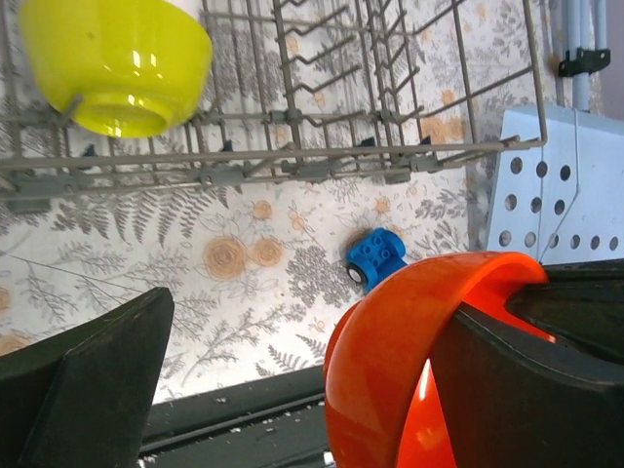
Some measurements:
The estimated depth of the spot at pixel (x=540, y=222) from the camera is 52.2 cm.
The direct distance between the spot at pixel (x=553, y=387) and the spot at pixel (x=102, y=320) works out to 10.2 cm.
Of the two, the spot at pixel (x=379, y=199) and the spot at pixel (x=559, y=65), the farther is the spot at pixel (x=559, y=65).
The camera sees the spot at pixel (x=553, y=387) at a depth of 7.2 cm.
